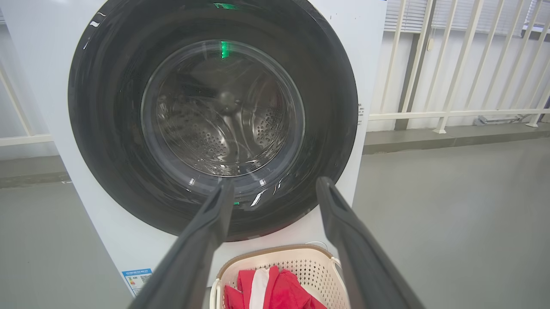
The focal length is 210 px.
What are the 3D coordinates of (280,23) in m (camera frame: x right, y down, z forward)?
(0.007, -0.192, 0.310)

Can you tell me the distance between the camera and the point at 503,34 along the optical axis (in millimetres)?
1278

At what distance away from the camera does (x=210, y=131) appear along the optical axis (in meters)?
0.426

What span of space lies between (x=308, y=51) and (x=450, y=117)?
5.714 ft

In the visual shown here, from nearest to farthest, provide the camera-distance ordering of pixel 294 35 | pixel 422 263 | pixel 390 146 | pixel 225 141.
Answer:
pixel 294 35
pixel 225 141
pixel 422 263
pixel 390 146

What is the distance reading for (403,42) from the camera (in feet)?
4.393

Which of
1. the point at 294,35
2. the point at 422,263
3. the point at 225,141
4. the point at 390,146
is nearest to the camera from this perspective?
the point at 294,35

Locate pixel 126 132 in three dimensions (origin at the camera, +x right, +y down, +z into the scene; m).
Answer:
(-0.257, -0.030, 0.349)

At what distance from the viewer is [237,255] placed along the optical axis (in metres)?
0.514

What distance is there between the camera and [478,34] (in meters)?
1.259

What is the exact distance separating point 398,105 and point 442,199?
2.701ft

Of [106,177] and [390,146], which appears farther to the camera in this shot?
[390,146]

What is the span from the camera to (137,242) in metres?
0.446

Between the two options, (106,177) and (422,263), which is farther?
(422,263)

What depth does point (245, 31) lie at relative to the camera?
0.315 m

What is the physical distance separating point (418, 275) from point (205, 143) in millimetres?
708

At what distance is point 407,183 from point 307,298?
898 mm

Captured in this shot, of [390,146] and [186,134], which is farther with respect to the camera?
[390,146]

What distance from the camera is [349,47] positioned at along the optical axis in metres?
0.377

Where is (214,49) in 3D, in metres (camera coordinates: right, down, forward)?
(-0.100, -0.164, 0.333)

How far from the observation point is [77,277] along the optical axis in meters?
0.581

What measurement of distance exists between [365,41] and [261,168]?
12.97 inches

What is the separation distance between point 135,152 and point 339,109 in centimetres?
37.8
